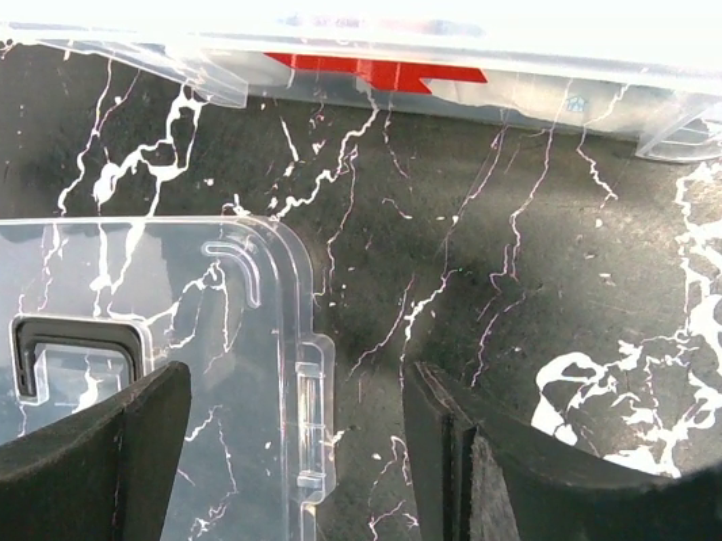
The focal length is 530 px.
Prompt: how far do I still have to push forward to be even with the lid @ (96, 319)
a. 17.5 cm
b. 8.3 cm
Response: b

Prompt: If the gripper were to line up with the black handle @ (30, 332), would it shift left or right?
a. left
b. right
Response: a

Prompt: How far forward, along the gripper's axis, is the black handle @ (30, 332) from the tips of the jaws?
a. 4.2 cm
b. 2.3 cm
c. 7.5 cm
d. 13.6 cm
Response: c

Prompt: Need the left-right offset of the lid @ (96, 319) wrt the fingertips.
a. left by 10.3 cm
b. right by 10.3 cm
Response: a

